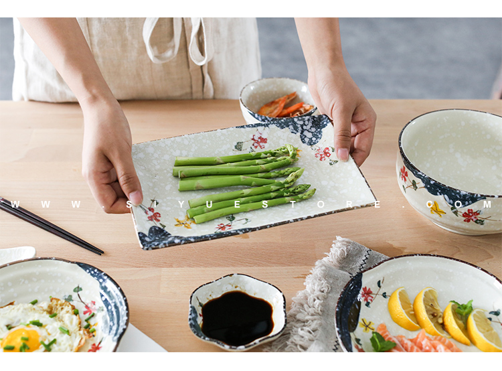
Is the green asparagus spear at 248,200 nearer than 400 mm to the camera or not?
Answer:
no
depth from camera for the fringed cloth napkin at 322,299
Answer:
It's 69.0 cm away.
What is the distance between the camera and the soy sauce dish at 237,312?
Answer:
The camera is 66.9 cm from the soy sauce dish at 237,312.
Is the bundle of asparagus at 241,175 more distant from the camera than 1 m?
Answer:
no
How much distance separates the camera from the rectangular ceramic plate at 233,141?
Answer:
Maybe 82.1 cm.
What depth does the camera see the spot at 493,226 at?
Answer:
The spot at 493,226 sits about 73.5 cm away.
